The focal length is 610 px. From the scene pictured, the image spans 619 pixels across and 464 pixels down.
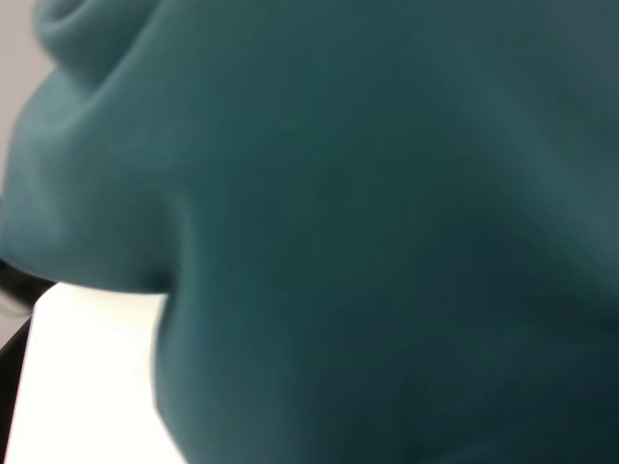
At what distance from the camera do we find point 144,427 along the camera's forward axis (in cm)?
38.3

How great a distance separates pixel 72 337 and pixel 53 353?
0.065ft

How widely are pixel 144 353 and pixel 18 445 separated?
102 mm

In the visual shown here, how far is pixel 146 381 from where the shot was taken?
426mm

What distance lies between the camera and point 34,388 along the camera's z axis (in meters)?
0.487

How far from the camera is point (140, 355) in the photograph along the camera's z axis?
0.461 m

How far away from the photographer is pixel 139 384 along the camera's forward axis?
0.428 m

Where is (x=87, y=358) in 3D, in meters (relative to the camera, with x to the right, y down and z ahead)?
(-0.178, 0.101, 0.493)

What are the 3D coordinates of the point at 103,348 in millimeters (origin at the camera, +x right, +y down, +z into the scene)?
(-167, 94, 498)

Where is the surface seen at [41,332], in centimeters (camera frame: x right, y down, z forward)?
(-24.9, 9.3, 57.3)

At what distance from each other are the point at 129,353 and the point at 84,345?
0.220ft

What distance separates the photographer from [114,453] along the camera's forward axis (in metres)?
0.374

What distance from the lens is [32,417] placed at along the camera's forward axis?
45.0 centimetres

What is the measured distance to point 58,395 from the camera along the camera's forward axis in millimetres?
463

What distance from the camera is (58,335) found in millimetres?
552
